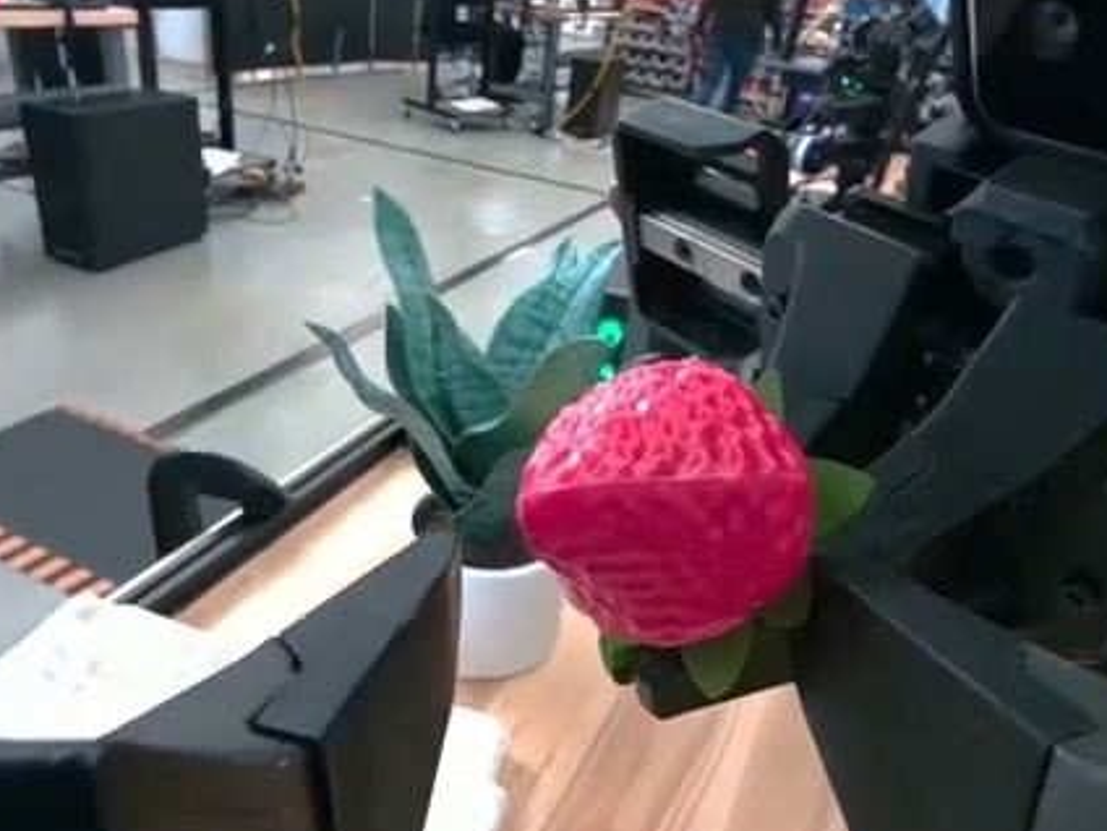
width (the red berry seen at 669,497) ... 3.0 centimeters
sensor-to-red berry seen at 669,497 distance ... 8.7 centimeters
